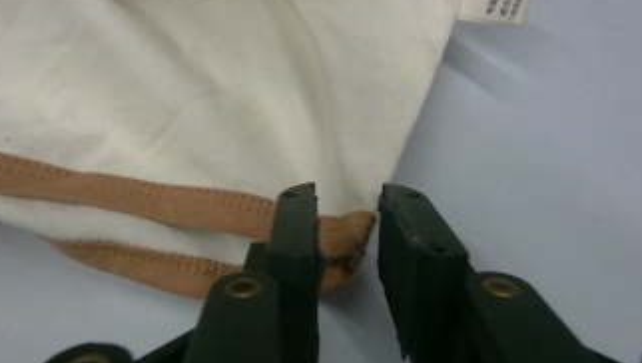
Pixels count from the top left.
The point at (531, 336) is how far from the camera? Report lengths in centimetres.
5.9 centimeters.
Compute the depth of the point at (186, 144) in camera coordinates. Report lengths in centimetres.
14.5 centimeters.
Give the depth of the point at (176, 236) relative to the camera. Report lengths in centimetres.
13.0 centimeters.
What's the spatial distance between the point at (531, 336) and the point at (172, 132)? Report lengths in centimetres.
12.6 centimeters.
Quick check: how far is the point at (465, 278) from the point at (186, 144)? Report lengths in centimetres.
10.4 centimeters.
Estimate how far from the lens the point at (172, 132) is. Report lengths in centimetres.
14.8 centimeters.
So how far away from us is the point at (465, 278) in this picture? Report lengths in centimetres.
7.4 centimeters.
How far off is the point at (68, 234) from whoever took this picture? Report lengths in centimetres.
12.5 centimeters.
